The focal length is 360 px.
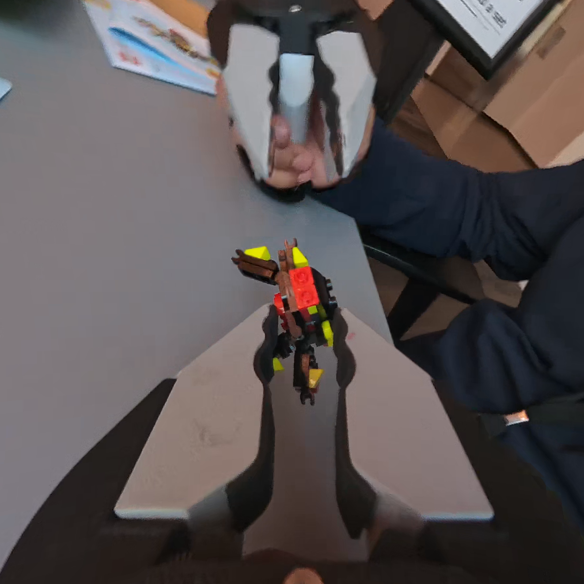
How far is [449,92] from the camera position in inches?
203.56

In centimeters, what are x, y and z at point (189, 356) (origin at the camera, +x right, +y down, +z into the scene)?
(-5.1, 3.6, 17.9)

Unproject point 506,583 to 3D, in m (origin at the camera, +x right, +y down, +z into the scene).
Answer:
(0.033, 0.045, 0.046)

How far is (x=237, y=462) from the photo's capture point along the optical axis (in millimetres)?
68

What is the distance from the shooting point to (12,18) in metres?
0.303

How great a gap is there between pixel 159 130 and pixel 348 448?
0.295 metres

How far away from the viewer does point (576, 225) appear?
0.328 metres

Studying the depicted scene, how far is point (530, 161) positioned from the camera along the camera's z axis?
471.8cm

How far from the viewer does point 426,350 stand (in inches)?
13.30

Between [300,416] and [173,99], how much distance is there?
294 millimetres

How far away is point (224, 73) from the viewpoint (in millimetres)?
191

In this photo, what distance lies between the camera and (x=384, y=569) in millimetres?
46

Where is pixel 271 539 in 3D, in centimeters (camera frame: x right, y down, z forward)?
(-0.8, 10.6, 13.6)

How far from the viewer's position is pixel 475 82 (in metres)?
5.018

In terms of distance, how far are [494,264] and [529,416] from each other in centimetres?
25.9
